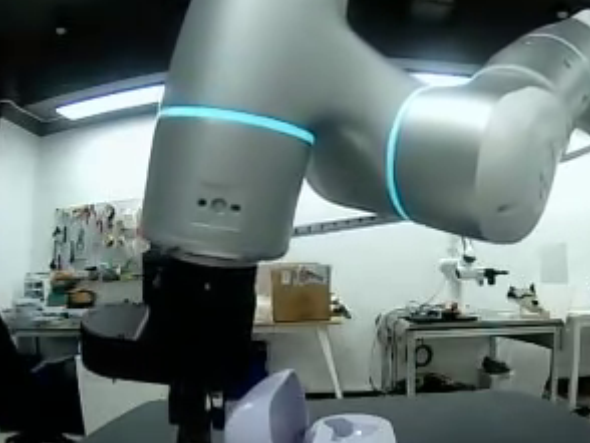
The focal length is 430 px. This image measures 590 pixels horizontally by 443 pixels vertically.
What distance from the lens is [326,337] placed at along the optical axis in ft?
8.279

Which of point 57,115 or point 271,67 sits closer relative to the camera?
point 271,67

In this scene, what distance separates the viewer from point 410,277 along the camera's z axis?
3.025 metres

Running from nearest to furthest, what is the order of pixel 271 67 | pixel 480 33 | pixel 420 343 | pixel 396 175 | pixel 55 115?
pixel 271 67 → pixel 396 175 → pixel 420 343 → pixel 480 33 → pixel 55 115

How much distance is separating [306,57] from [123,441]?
0.495 metres

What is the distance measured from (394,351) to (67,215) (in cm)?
300.6

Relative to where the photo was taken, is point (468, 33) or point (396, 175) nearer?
point (396, 175)

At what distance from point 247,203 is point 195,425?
5.26 inches

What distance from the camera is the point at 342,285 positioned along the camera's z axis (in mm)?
3065

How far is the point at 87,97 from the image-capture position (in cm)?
300.7

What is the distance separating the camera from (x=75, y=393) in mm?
2130

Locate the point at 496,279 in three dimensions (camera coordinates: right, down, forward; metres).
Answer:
(1.324, 0.350, 2.553)

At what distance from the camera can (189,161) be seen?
8.60 inches

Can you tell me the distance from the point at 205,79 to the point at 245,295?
0.127 meters

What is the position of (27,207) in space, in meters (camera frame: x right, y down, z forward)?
(-2.546, -0.273, 3.458)

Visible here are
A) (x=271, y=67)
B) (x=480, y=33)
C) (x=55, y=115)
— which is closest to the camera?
(x=271, y=67)

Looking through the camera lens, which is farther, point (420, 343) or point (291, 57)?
point (420, 343)

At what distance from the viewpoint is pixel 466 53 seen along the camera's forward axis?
2.995 m

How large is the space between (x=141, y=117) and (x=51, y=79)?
3.176 ft

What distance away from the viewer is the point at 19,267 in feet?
10.615

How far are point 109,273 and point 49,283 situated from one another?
64.4 cm

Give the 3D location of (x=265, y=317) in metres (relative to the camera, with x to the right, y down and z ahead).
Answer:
(-0.182, 0.580, 2.535)

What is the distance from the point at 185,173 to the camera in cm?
21.9
